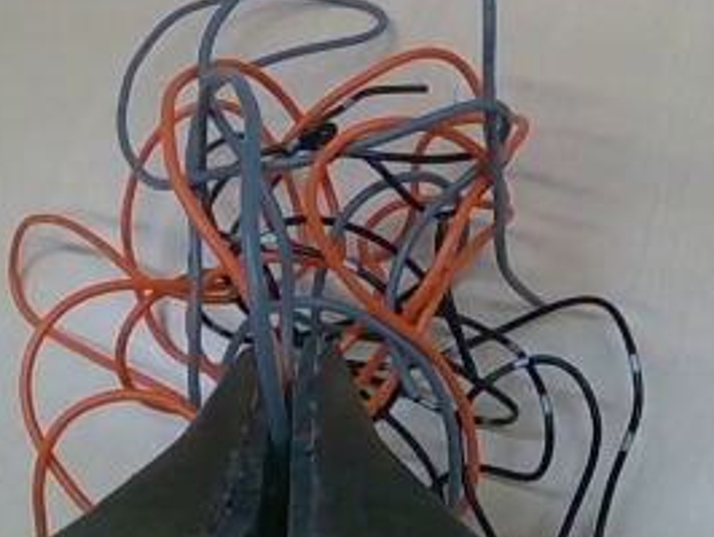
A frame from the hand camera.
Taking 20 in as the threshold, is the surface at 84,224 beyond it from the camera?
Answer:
no
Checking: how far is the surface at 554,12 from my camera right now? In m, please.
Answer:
approximately 0.219 m
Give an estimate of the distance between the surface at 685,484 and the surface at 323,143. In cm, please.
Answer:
approximately 9.0 cm
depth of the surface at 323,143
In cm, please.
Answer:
approximately 20.4 cm
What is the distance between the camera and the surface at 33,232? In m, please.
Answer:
approximately 0.234 m
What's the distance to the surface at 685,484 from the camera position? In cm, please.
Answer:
approximately 18.7 cm
